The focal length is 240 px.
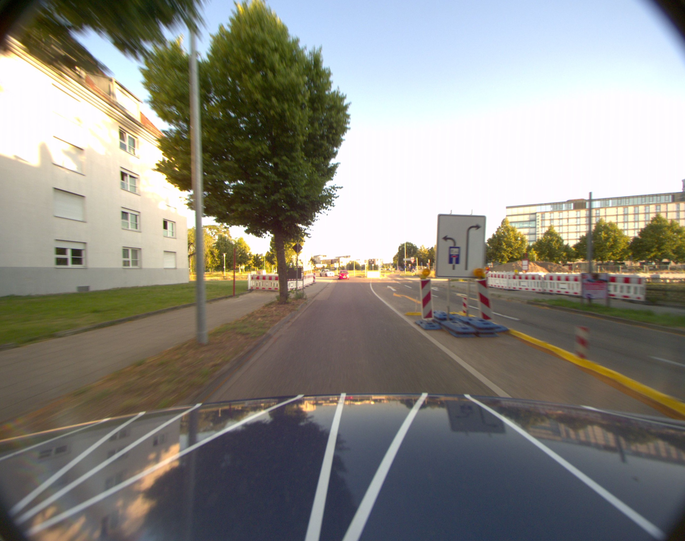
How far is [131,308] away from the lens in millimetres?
8855

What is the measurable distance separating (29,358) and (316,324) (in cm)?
576

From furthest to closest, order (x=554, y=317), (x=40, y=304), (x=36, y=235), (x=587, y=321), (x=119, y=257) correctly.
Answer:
(x=119, y=257) > (x=36, y=235) > (x=40, y=304) > (x=554, y=317) > (x=587, y=321)

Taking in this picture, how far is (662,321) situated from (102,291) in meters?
25.1

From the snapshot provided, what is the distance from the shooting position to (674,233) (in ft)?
172

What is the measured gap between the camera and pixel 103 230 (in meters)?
15.0

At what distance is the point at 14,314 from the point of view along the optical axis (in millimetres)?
7724

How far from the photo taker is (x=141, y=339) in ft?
18.4

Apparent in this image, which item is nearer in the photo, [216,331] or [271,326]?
[216,331]

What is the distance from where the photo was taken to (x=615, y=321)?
6.99m

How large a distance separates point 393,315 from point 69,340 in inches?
335

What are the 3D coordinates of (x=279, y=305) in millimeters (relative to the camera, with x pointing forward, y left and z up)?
(9764, 2593, -1318)

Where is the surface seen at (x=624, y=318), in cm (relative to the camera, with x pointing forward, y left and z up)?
(733, -855, -139)

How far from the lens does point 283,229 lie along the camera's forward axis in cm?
911

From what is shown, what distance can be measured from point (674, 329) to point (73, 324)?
51.3 feet

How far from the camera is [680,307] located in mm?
8408

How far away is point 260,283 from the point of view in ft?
52.5

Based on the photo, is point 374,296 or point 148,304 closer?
point 148,304

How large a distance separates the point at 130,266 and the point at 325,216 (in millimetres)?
15967

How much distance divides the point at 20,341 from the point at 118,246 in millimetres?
14134

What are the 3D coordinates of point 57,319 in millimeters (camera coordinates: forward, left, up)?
(7022, 8357, -1354)

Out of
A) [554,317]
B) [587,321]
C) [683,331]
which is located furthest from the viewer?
[554,317]

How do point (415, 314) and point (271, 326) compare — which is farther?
point (415, 314)
